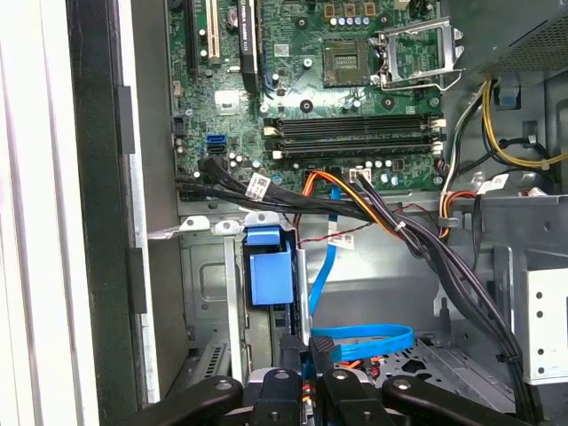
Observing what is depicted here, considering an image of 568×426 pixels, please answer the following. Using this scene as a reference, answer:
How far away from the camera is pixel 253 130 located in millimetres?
318

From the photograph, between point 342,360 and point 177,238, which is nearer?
point 342,360

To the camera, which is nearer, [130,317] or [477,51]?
[130,317]

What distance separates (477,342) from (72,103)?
0.334m

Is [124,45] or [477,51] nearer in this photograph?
[124,45]

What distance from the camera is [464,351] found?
313 millimetres

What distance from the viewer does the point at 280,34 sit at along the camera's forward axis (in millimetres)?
317

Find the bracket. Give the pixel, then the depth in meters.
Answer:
[268,276], 0.181 meters

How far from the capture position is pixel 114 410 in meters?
0.163

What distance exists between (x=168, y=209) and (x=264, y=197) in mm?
81

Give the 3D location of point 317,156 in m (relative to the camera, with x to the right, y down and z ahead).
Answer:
(0.031, -0.053, 0.311)

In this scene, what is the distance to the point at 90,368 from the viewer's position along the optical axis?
0.164 m

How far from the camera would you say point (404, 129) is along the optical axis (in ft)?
1.040

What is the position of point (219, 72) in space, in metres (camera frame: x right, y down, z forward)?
(-0.056, -0.130, 0.315)

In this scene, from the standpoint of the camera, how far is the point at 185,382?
0.261 metres

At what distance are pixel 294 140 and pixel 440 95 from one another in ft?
0.473

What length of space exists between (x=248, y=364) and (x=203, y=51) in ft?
0.842

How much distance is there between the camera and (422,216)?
334mm

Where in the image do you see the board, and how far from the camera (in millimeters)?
(337, 98), 320 millimeters
